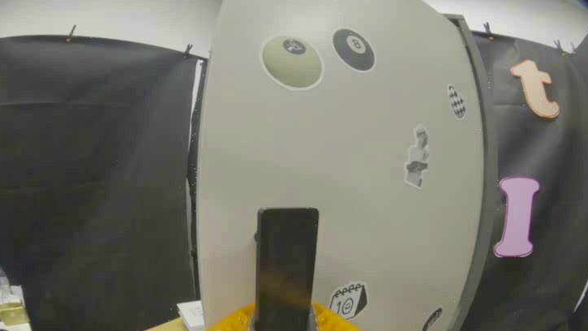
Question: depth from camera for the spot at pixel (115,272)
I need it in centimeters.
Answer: approx. 83 centimeters

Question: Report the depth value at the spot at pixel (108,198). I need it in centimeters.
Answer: approx. 87 centimeters

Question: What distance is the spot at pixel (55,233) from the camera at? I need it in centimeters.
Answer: approx. 67 centimeters

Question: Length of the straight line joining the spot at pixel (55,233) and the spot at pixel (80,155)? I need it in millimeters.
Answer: approx. 362 millimeters

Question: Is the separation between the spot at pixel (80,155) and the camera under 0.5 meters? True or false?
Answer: false

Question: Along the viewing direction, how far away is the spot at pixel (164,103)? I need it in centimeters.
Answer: approx. 109 centimeters

